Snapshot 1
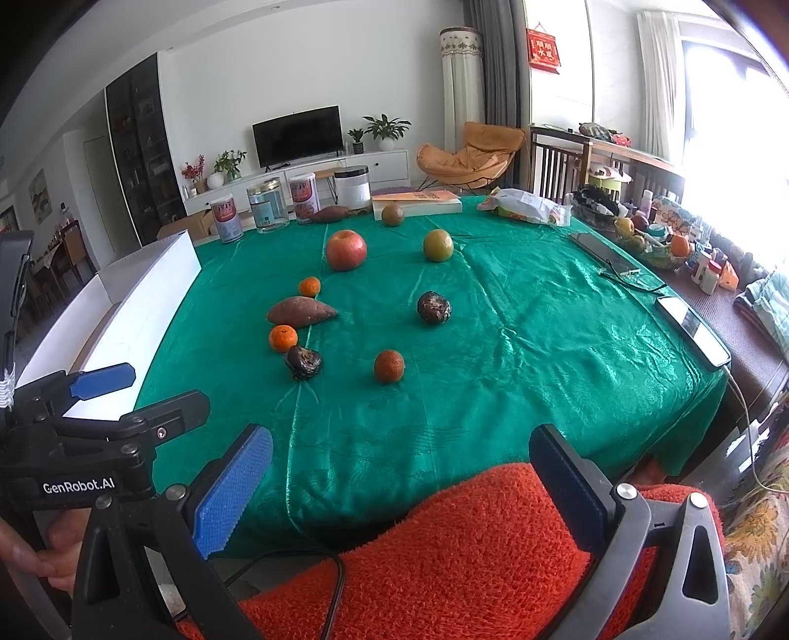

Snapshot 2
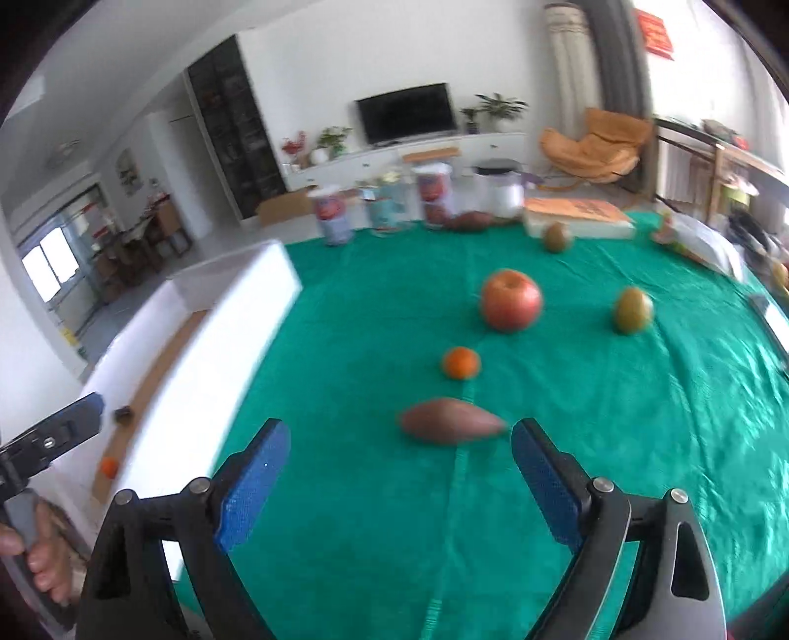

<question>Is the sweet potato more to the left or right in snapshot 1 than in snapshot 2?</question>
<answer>left</answer>
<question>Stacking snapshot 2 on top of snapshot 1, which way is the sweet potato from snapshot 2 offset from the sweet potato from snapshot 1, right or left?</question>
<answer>right</answer>
